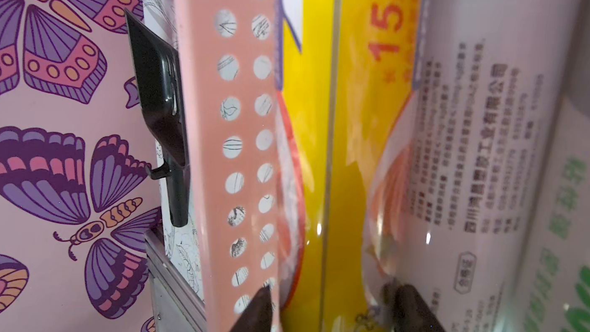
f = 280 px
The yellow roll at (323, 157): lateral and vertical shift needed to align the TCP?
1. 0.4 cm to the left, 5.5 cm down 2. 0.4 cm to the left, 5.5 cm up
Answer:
2.
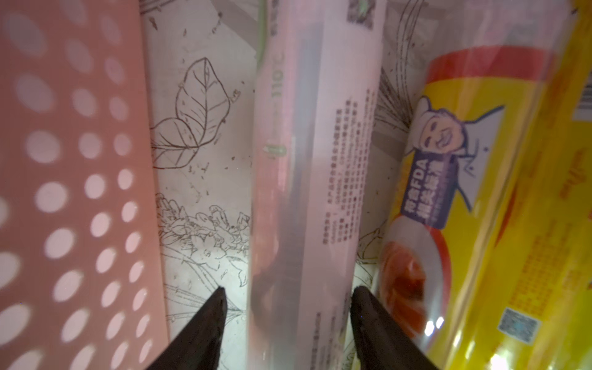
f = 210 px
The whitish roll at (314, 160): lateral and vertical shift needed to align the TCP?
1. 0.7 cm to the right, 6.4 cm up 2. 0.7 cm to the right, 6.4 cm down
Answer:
1.
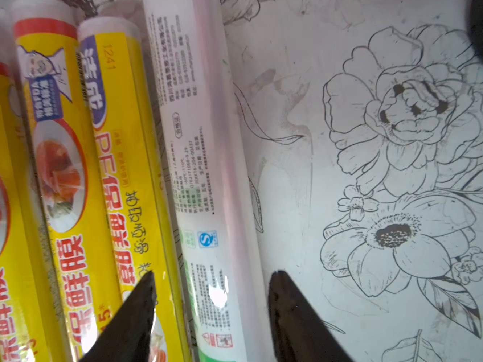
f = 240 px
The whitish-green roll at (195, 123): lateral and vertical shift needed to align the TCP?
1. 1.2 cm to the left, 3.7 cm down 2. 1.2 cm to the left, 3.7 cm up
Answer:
2.
